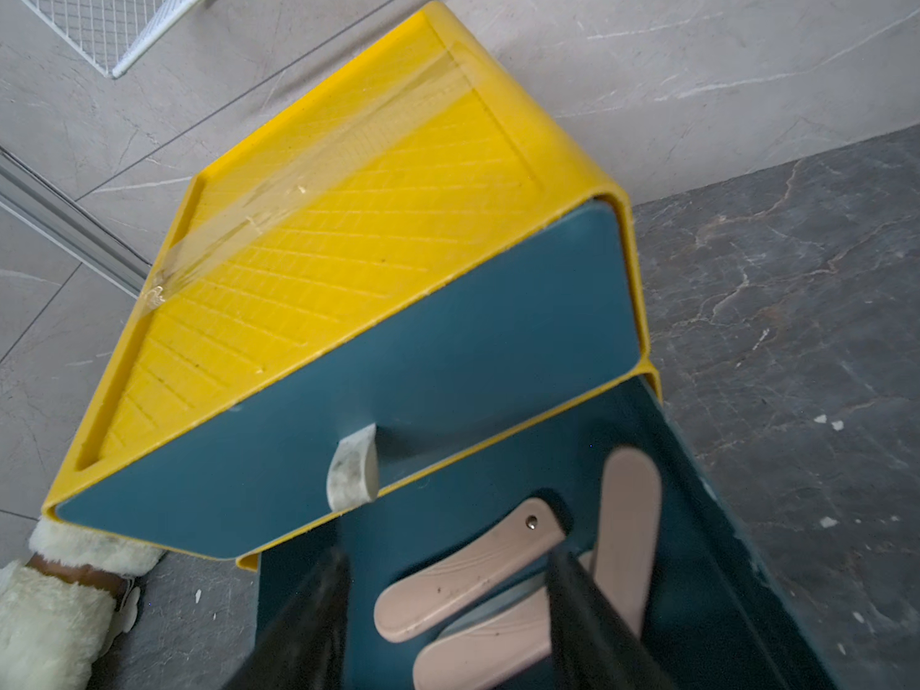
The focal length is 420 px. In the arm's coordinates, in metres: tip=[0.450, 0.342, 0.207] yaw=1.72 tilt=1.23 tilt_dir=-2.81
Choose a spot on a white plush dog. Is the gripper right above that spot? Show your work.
White plush dog: at (22, 639)
Going straight down, the gripper lands at: (612, 659)
Gap right in the picture: about -0.430 m
Gap up in the picture: about 0.016 m
Picture right, in the arm's axes = (cos(yaw), sin(yaw)) = (cos(1.72), sin(1.72)) = (-0.149, 0.989)
Picture up, in the arm's axes = (-sin(yaw), cos(yaw)) = (-0.989, -0.149)
Move = gap right * picture right + gap up * picture up = -0.430 * (-0.149, 0.989) + 0.016 * (-0.989, -0.149) = (0.048, -0.428) m
Goal = tip + move = (0.450, 0.342) + (0.048, -0.428) = (0.498, -0.086) m
Length of the move = sqrt(0.048^2 + (-0.428)^2) = 0.431 m
Lined up (within 0.02 m)? 0.431 >= 0.02, so no
